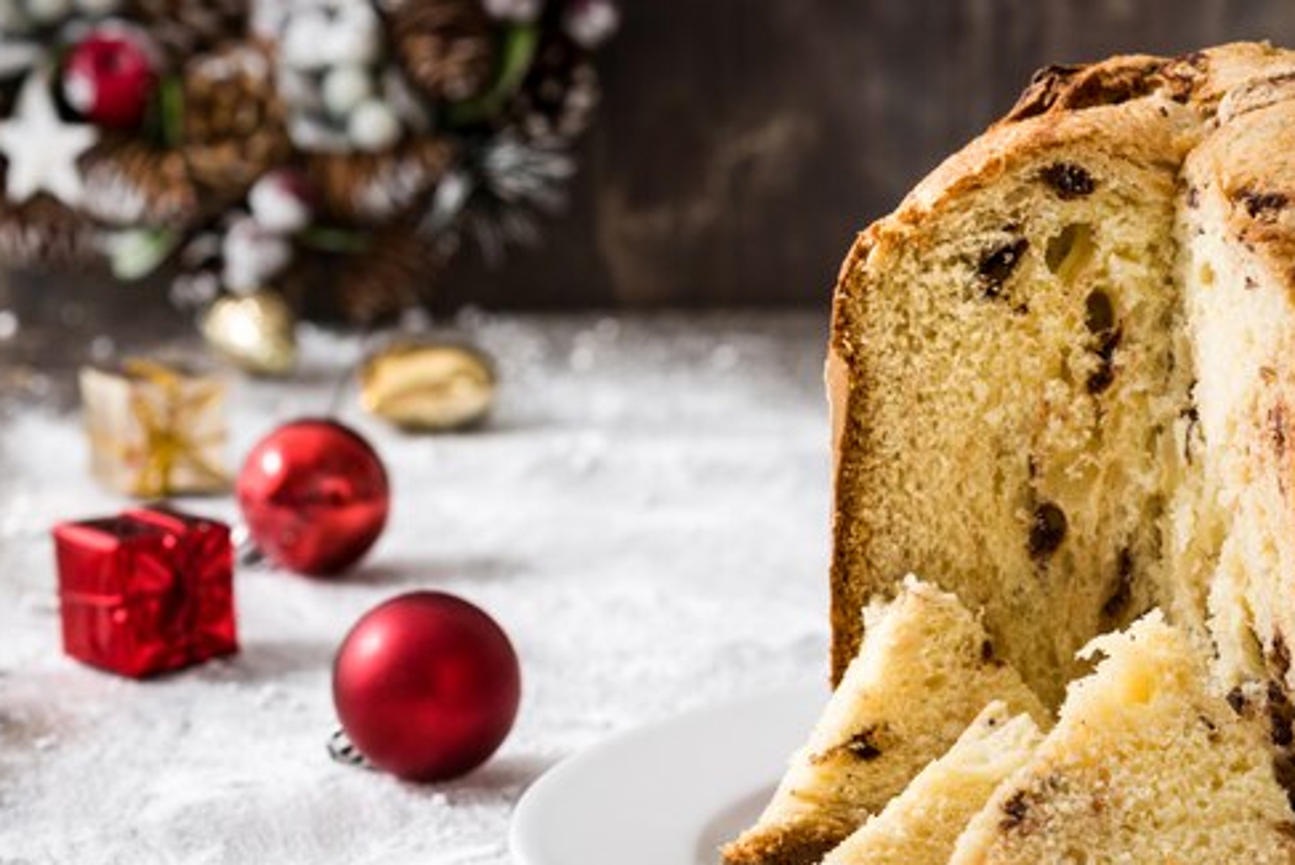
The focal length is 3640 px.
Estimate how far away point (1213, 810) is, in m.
0.609
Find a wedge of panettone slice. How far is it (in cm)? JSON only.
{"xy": [878, 730], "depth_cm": 66.1}
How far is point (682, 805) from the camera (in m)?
0.697
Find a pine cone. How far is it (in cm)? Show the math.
Position in the image: (232, 121)
Edge pixels: (230, 198), (232, 46)
Size in the image = √((232 - 230)² + (198 - 46)²) = 152 px
Actual size ≈ 5.4 cm
Distance from the camera = focal length · actual size / size in the image = 3640 · 5.4 / 152 = 129.3 cm
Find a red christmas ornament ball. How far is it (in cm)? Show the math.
Position in the image: (426, 685)
Edge pixels: (378, 608), (477, 765)
Size in the image = √((477 - 378)² + (765 - 608)²) = 186 px
Actual size ≈ 3.9 cm
Distance from the camera = focal length · actual size / size in the image = 3640 · 3.9 / 186 = 76.3 cm
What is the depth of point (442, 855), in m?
0.733
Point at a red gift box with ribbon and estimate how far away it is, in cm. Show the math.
Position in the image: (147, 589)
Edge pixels: (59, 581), (232, 597)
Size in the image = √((232 - 59)² + (597 - 581)²) = 174 px
Actual size ≈ 4.1 cm
Distance from the camera = focal length · actual size / size in the image = 3640 · 4.1 / 174 = 85.8 cm
